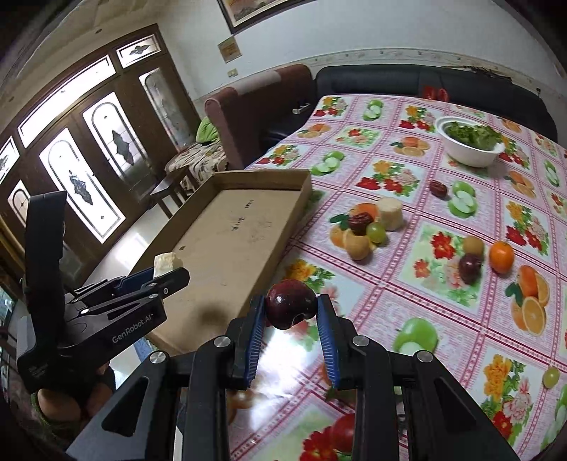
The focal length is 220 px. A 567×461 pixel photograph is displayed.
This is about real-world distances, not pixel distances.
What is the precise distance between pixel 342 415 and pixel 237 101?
4.914ft

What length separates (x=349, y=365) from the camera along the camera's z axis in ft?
0.215

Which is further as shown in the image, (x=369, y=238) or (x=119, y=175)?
(x=119, y=175)

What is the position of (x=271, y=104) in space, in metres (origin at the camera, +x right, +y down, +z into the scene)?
(-0.128, -1.008, 1.339)

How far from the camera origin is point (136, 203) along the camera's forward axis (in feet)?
8.200

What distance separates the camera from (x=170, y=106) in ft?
7.780

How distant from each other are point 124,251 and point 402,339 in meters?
2.875

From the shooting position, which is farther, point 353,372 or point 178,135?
point 178,135

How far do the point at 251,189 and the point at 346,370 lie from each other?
0.364 metres

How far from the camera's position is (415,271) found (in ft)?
0.670

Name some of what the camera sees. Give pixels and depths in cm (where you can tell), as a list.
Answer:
- orange (501, 256)
- pale chunk (167, 262): 19.0 cm
- dark red fruit (291, 301): 10.9 cm

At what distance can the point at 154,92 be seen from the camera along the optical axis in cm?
206.4

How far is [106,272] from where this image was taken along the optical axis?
1969 mm

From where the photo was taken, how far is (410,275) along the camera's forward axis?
204mm

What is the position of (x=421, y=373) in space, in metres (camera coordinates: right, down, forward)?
(0.045, 0.044, 0.054)

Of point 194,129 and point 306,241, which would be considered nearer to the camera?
point 306,241

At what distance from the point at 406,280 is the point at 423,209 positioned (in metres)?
0.117

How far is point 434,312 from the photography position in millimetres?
168
